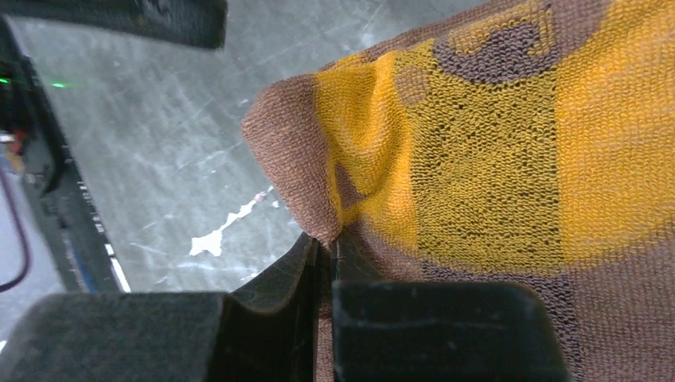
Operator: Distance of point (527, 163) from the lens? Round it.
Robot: Approximately 11 cm.
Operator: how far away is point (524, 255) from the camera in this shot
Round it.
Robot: The depth is 11 cm.
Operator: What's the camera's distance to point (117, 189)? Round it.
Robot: 28 cm or so.
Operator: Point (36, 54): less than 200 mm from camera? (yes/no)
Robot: No
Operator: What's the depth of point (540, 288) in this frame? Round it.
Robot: That's 11 cm.
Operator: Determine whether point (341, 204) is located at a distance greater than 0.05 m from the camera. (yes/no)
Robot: Yes
